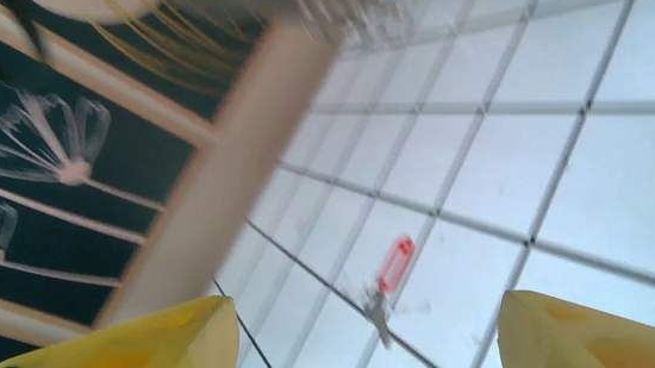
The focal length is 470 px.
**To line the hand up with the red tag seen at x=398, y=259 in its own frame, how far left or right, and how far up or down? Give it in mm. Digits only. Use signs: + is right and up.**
(32, -193)

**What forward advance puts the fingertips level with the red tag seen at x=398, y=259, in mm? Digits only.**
246

